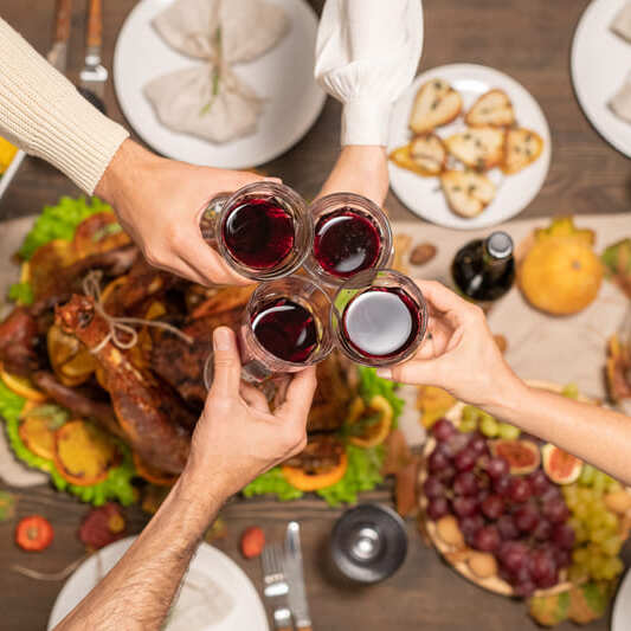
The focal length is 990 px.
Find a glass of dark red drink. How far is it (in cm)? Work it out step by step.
Pixel: (282, 329)
Edge pixels: (208, 388), (322, 289)
Size in pixels = √((322 − 208)² + (388 − 289)²) = 151 px
True size ≈ 13.4 cm
Distance from the camera = focal length × true size / size in pixels = 990 × 13.4 / 151 = 87.9 cm
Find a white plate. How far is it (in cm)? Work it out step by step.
Pixel: (506, 185)
Edge pixels: (450, 226), (489, 68)
Size in pixels = √((489 − 450)² + (226 − 68)²) = 163 px
True size ≈ 18.8 cm
Distance from the camera = focal length × true size / size in pixels = 990 × 18.8 / 163 = 114.2 cm
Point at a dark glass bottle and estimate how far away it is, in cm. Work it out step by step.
Pixel: (484, 268)
Edge pixels: (467, 296), (506, 233)
Size in pixels = √((506 − 467)² + (296 − 233)²) = 74 px
True size ≈ 8.1 cm
Distance from the camera = focal length × true size / size in pixels = 990 × 8.1 / 74 = 108.4 cm
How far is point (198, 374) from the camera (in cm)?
101.3
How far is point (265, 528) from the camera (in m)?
1.127
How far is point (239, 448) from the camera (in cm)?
86.9
